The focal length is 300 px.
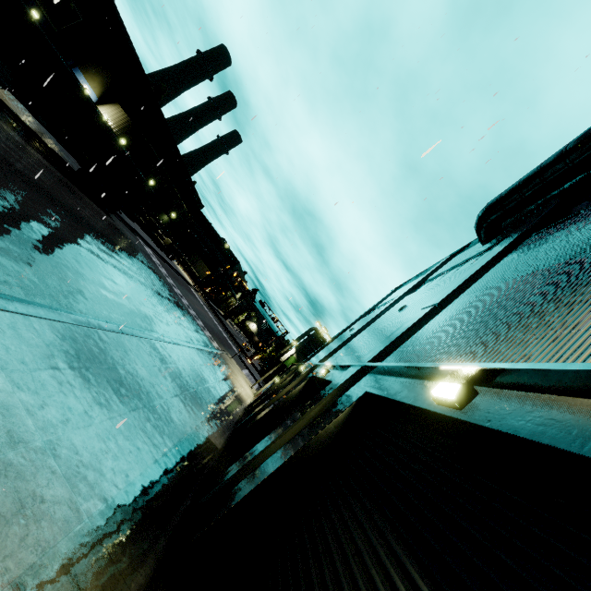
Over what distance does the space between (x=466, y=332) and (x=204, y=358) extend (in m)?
16.7

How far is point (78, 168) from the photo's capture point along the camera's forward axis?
23.5m

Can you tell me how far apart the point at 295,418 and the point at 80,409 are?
14.0 ft

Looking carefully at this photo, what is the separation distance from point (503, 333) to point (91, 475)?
21.0 feet

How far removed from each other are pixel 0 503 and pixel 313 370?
1222 cm

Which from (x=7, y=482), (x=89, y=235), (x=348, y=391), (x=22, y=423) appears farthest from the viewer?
(x=89, y=235)

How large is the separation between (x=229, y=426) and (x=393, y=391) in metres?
10.9

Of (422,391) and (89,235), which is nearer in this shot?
(422,391)

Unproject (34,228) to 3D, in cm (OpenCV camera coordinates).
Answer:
(-832, -214, 943)

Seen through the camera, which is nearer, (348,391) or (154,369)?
(348,391)

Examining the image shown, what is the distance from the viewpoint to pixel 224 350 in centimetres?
3459

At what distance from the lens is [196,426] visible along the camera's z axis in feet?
32.6

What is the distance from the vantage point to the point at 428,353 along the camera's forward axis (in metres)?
5.31

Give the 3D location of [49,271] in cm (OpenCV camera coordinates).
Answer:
(-703, -70, 844)

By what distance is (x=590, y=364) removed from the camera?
1.98 meters

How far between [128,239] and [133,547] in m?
24.9

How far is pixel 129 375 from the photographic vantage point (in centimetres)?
800

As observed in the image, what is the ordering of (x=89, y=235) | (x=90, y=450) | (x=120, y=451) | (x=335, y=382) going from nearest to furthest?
(x=90, y=450)
(x=120, y=451)
(x=335, y=382)
(x=89, y=235)

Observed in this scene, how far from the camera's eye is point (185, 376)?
12.5m

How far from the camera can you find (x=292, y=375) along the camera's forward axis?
21.2 m

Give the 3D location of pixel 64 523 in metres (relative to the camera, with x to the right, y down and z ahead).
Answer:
(-2.92, 2.87, 3.72)

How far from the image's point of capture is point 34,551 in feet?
10.6
